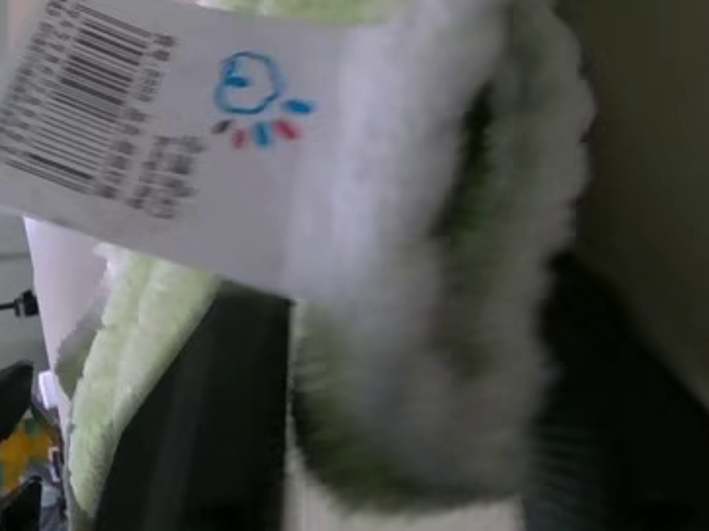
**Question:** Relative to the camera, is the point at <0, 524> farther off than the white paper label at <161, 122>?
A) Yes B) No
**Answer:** A

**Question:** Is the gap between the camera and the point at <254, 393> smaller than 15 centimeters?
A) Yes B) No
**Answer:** A

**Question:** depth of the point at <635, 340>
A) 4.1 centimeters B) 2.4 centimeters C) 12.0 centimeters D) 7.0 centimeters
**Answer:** D

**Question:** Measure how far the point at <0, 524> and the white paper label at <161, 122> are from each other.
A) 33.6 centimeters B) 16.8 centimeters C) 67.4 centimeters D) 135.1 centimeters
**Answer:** A

